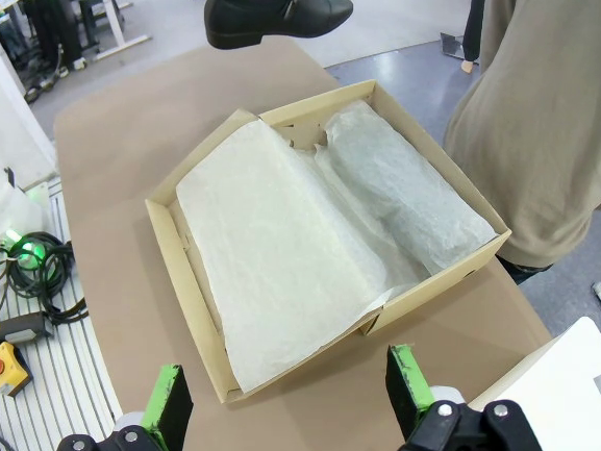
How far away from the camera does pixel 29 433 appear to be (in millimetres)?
462

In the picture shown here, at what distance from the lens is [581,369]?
29.8 centimetres

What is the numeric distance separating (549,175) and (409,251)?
21.6 centimetres

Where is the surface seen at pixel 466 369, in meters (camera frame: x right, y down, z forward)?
(0.208, 0.176, 0.419)

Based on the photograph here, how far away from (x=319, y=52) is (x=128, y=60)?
4.414 ft

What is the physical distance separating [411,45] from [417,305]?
211.4cm

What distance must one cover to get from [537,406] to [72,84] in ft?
9.92

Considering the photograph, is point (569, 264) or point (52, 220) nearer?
point (52, 220)

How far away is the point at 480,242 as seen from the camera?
0.41m

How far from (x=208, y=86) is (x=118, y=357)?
57.5cm

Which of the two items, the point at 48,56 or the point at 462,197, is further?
the point at 48,56

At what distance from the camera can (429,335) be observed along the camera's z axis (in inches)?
17.70

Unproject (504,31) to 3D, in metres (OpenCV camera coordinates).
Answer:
(0.290, -0.275, 0.436)

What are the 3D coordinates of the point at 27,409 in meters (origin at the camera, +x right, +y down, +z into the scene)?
(-0.477, 0.321, 0.487)

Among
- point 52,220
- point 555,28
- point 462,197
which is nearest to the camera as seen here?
point 555,28

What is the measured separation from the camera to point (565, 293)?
123.1 centimetres

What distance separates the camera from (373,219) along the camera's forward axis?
1.720ft

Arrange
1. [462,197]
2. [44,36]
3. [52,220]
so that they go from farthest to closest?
[44,36], [52,220], [462,197]

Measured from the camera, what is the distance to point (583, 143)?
35.6cm

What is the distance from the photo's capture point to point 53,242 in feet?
2.09

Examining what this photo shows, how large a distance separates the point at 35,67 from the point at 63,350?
294.8 cm

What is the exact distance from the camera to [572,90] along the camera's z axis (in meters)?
0.34

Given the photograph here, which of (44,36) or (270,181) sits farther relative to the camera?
(44,36)
